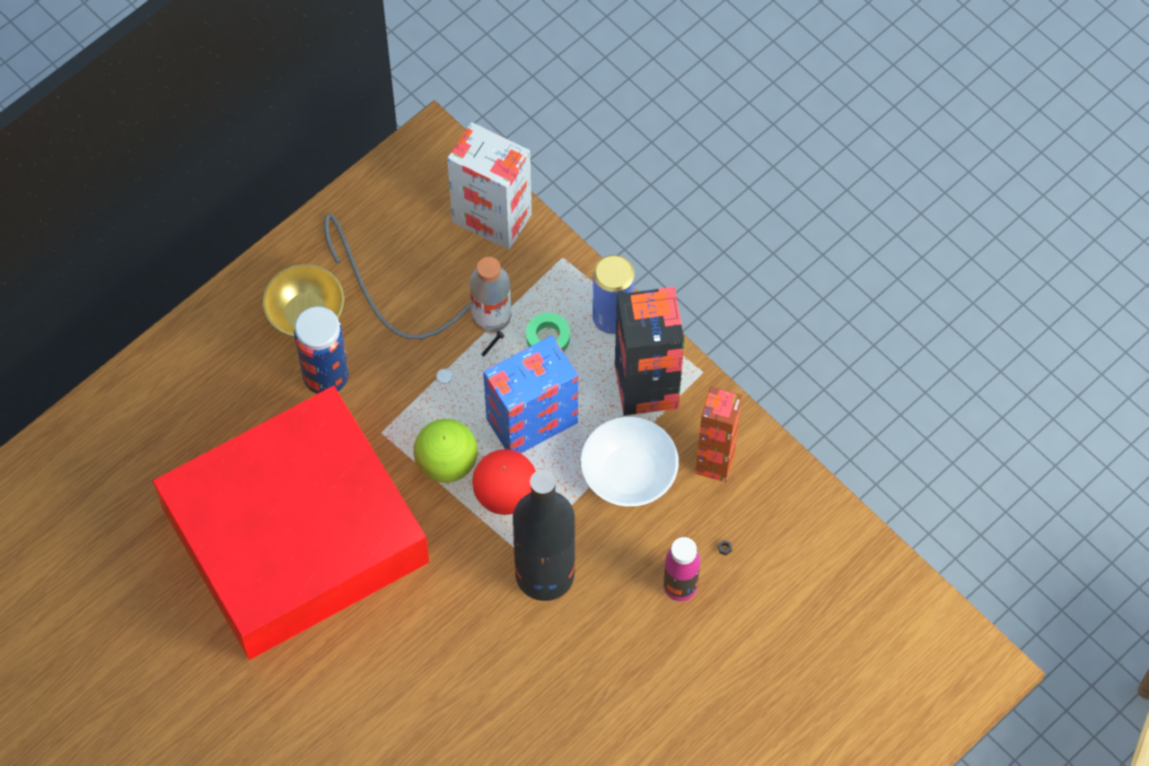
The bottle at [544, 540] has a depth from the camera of 11 ft.
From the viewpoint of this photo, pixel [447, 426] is 12 ft away.
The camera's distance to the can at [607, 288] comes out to 12 ft.
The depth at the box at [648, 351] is 12 ft.
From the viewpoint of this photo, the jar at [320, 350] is 12 ft away.
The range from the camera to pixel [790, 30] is 16 ft.
